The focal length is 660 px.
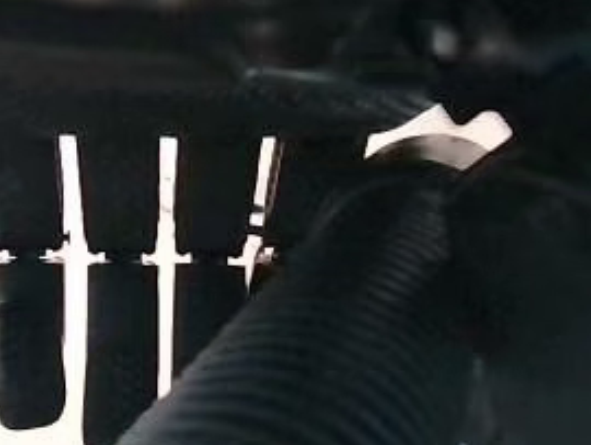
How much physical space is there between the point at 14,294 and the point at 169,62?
0.253ft

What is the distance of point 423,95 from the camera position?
7.2 centimetres

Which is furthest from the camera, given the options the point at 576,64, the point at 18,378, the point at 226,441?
the point at 18,378

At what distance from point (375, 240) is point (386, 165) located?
0.028m

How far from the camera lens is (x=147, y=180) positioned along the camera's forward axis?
118 millimetres

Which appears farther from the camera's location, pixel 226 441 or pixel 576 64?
pixel 576 64

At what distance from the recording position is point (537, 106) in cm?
7.0

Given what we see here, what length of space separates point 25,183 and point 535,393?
8.7 cm

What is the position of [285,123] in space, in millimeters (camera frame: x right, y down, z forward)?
(-2, -12, 89)

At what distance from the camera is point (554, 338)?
0.068 meters

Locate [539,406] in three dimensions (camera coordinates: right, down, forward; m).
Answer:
(0.025, 0.019, 0.070)

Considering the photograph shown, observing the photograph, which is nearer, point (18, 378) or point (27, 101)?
point (27, 101)

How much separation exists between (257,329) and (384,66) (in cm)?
2.7

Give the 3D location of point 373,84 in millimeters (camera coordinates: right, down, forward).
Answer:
(7, -13, 70)

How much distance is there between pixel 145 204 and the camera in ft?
0.400

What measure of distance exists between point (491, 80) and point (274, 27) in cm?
2.2

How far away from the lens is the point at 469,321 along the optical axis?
7.5 centimetres

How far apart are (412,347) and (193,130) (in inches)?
1.68

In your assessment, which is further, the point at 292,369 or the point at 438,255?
the point at 438,255

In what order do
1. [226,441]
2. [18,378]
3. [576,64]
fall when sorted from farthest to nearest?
[18,378], [576,64], [226,441]

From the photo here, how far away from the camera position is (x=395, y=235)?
8.0 centimetres

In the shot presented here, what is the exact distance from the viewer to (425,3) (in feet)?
0.211

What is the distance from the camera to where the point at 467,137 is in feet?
0.348
